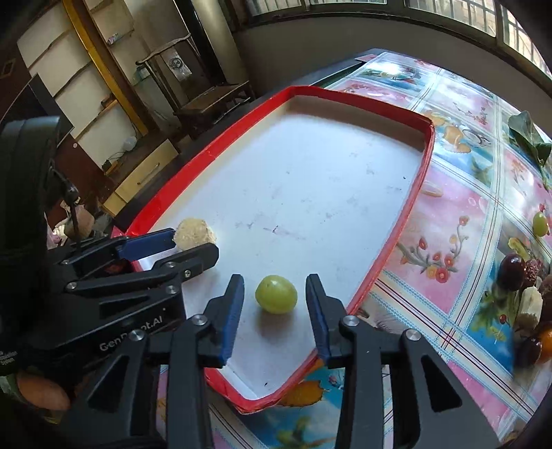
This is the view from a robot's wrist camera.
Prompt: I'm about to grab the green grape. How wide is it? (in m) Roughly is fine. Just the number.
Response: 0.03

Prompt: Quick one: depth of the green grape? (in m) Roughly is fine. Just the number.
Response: 0.12

